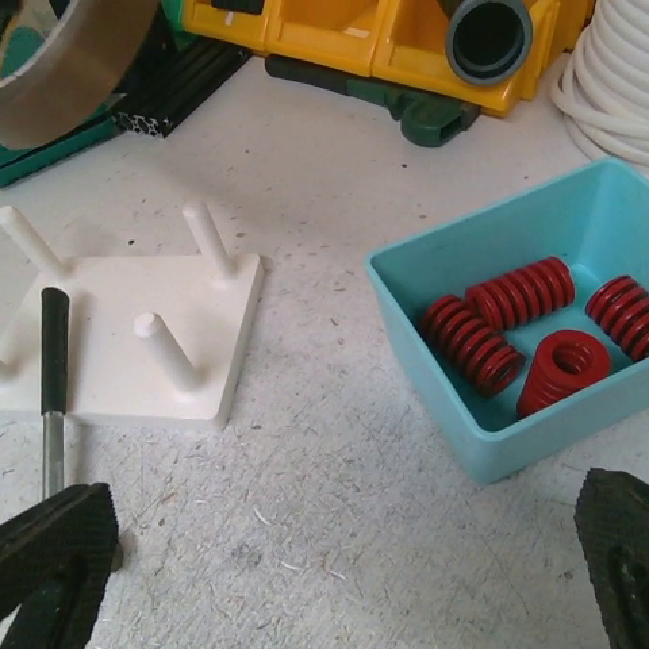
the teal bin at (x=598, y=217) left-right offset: right: 14 centimeters
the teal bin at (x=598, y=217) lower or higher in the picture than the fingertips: higher
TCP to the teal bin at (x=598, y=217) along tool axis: 21 centimeters
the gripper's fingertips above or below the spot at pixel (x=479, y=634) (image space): above
